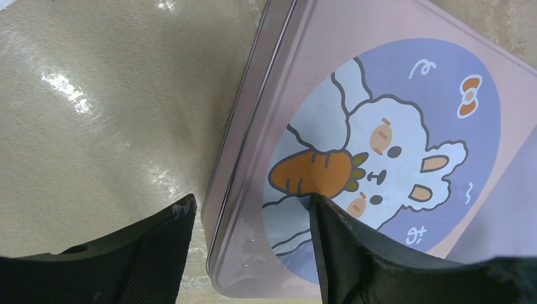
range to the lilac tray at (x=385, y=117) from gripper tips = 0.081 m.
